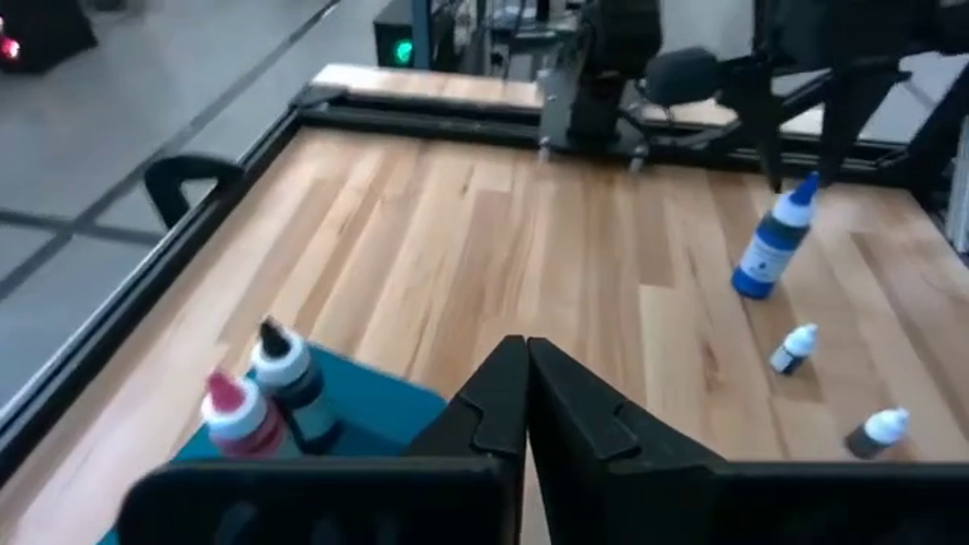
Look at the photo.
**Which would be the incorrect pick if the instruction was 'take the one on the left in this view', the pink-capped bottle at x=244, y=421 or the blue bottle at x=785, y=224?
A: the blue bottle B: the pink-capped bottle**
A

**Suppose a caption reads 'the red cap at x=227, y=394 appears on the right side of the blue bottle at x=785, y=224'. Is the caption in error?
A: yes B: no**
A

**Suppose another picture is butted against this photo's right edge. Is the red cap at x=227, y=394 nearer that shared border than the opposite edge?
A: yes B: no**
B

